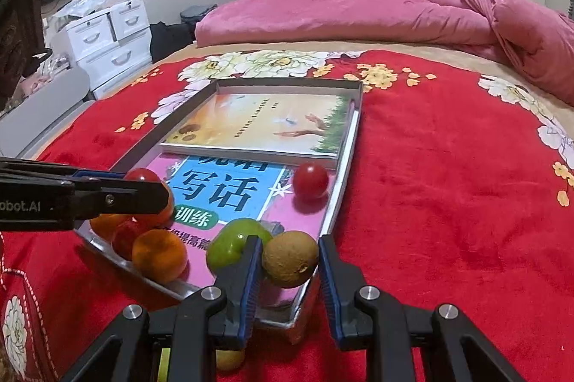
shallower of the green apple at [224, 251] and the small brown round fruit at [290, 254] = The small brown round fruit.
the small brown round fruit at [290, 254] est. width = 2.5 cm.
